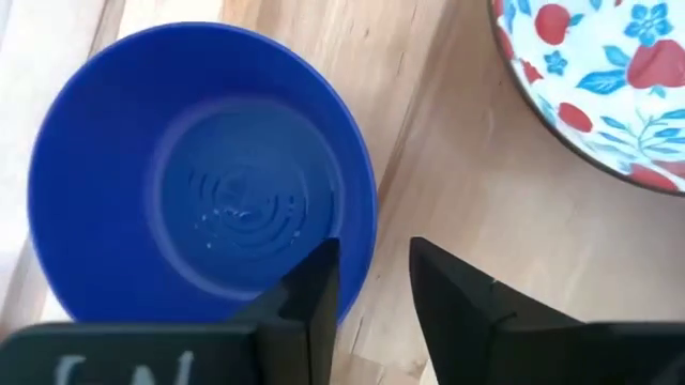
Test item: indicate whether the floral bowl at pixel (x=599, y=74) is located left or right of the gripper. Tell me briefly. Right, that's it.
Determine if the end effector, advanced 10 cm along its pointing direction, would still be short of the floral bowl at pixel (x=599, y=74). Return a boolean. False
How much should the hand move up or down, in its own frame, to line up with the floral bowl at pixel (x=599, y=74)? Tell me briefly. Approximately 5.4 cm up.
